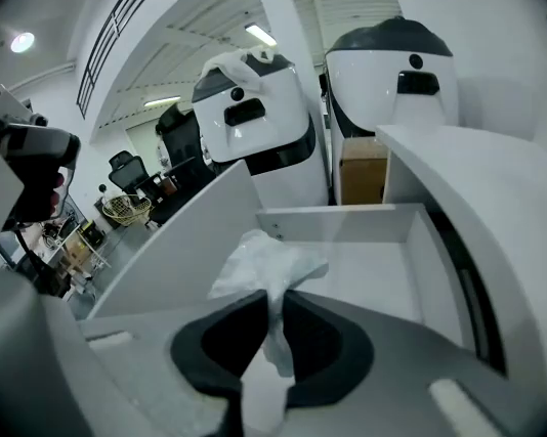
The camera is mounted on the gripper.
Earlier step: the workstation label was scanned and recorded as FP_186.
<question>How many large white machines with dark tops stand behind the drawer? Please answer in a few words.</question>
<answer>Two machines</answer>
<question>Please report the distance between the lens and the point at (391, 246).</question>
<answer>254 mm</answer>
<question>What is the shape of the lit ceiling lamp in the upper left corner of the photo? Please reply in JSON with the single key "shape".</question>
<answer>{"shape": "round"}</answer>
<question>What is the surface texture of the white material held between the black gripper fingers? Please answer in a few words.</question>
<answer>Crumpled and wrinkled</answer>
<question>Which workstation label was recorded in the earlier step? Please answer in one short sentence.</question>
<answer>The recorded workstation label was FP_186.</answer>
